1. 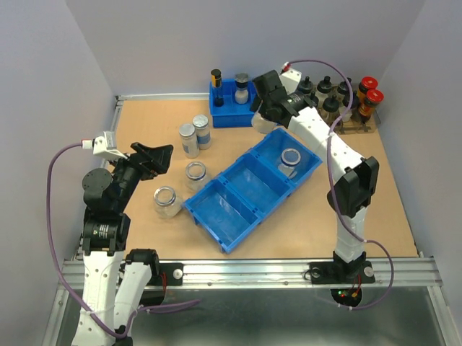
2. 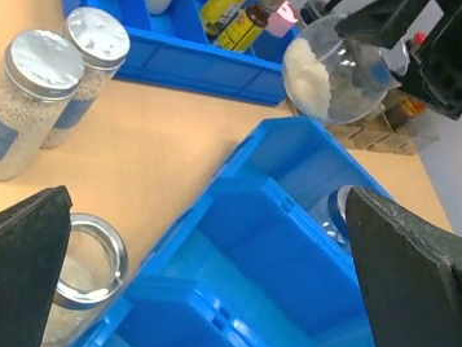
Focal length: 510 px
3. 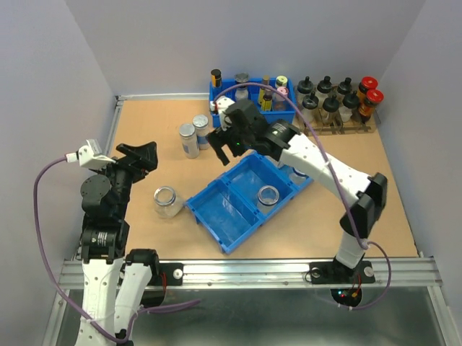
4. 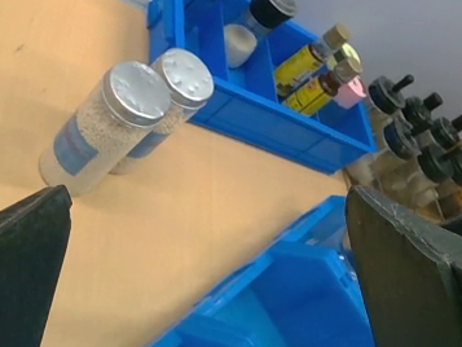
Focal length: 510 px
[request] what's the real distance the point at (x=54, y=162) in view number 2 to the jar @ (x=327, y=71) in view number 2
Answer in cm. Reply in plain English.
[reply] Measured in 3D, the distance from the point at (x=54, y=162) in view number 2 to the jar @ (x=327, y=71) in view number 2 is 28.1 cm.
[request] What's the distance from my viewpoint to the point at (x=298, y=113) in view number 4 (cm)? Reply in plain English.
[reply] The distance between the lens and the point at (x=298, y=113) in view number 4 is 65.3 cm.
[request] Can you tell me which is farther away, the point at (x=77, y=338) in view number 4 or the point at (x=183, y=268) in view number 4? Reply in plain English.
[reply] Comparing the point at (x=77, y=338) in view number 4 with the point at (x=183, y=268) in view number 4, the object at greater depth is the point at (x=183, y=268) in view number 4.
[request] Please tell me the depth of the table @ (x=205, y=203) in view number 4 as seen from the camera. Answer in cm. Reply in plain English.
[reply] The table @ (x=205, y=203) in view number 4 is at a depth of 59.8 cm.
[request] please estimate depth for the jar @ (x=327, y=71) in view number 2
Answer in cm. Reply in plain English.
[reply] The jar @ (x=327, y=71) in view number 2 has a depth from the camera of 44.5 cm.
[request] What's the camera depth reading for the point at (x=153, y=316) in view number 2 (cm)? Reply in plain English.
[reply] Judging by eye, the point at (x=153, y=316) in view number 2 is 41.7 cm from the camera.
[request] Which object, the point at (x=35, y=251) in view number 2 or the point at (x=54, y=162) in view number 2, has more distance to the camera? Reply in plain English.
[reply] Of the point at (x=35, y=251) in view number 2 and the point at (x=54, y=162) in view number 2, the more distant from the viewpoint is the point at (x=54, y=162) in view number 2.
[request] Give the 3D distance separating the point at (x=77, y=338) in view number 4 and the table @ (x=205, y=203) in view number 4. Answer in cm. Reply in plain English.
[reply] The Euclidean distance from the point at (x=77, y=338) in view number 4 to the table @ (x=205, y=203) in view number 4 measures 21.7 cm.
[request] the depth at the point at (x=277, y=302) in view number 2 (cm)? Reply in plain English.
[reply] The point at (x=277, y=302) in view number 2 appears at a camera distance of 57.8 cm.
